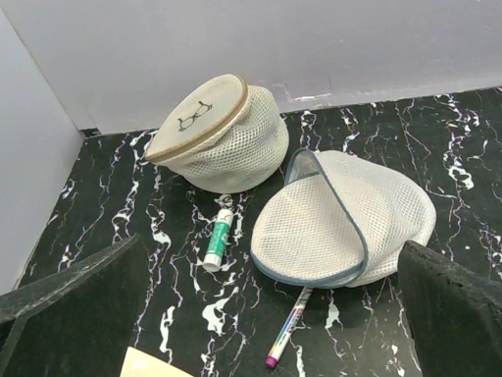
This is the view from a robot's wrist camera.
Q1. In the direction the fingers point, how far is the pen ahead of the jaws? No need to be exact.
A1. 9 centimetres

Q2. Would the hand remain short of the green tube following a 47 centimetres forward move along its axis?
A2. Nope

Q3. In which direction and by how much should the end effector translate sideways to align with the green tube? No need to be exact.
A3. Left by 7 centimetres

